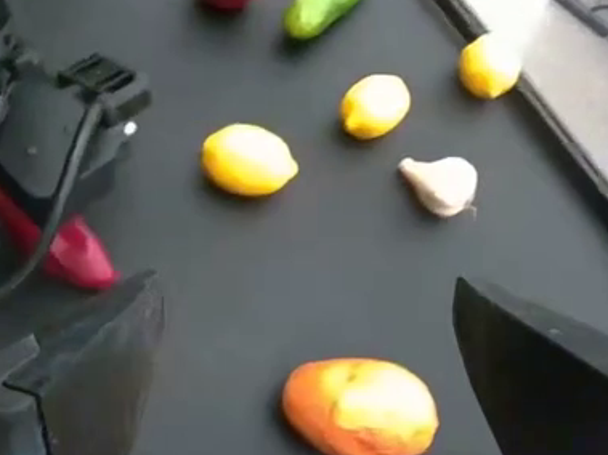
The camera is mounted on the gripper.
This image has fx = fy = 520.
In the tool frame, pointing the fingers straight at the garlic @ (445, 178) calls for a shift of 0.133 m right and 0.074 m down.
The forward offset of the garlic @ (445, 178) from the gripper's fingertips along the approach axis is 0.309 m.
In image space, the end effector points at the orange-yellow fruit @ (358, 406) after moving down.
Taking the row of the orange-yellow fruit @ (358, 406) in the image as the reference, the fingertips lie above it.
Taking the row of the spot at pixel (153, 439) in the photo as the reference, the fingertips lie above it.
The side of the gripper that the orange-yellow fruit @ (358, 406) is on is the right.
